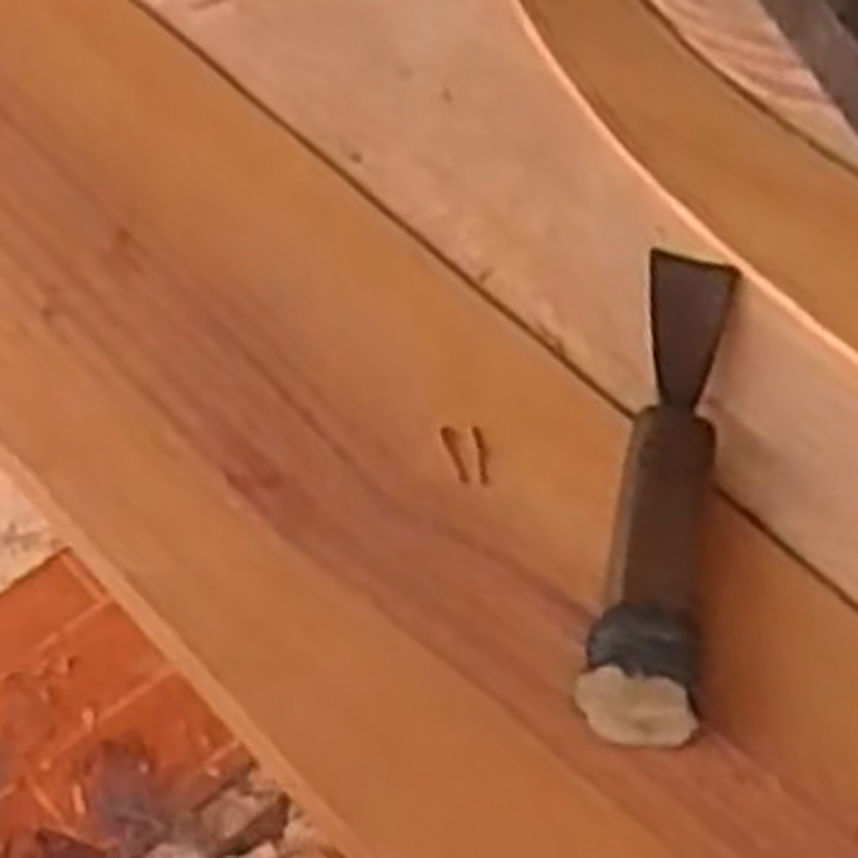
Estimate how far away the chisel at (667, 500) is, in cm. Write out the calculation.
Endpoints: (677, 253), (633, 745)
Real size ≈ 17.6 cm
Size in pixels = √((677 - 633)² + (745 - 253)²) = 494 px
Focal length ≈ 1630 px
Depth = focal length · real size / size in pixels = 1630 · 17.6 / 494 = 58.1 cm
